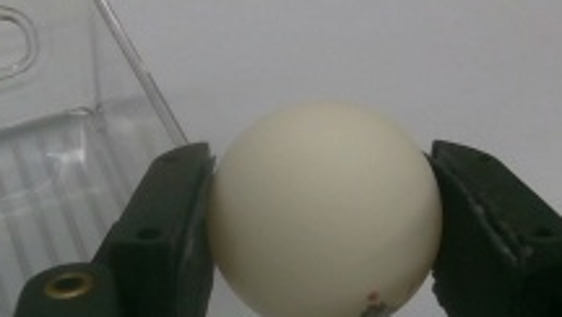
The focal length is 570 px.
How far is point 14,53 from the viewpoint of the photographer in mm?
212

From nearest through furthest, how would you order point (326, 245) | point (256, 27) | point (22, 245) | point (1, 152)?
point (326, 245)
point (22, 245)
point (1, 152)
point (256, 27)

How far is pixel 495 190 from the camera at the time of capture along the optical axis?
7.7 centimetres

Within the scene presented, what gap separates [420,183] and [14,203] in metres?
0.185

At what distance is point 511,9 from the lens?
35.5cm

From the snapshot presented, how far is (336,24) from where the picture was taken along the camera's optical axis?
31.5cm

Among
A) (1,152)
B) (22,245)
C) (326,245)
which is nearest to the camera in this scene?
(326,245)

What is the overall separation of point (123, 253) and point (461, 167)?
4.9 cm

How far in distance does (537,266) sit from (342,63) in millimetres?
237

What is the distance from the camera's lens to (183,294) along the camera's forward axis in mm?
73

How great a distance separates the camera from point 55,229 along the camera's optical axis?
0.690 ft

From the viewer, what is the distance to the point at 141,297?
0.232ft

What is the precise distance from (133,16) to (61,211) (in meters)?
0.119

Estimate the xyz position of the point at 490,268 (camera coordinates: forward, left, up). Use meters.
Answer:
(0.072, -0.026, -0.014)

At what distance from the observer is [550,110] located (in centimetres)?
30.3

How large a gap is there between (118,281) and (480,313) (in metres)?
0.048

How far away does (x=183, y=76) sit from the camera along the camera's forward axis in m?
0.269

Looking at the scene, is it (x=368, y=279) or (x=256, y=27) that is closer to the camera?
(x=368, y=279)

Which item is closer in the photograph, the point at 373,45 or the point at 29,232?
the point at 29,232

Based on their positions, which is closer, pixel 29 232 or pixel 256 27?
pixel 29 232

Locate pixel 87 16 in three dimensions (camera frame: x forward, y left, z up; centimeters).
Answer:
(20.8, 7.3, 5.3)

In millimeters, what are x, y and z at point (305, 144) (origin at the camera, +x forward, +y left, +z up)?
(72, -3, 2)

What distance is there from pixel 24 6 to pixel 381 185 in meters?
0.174
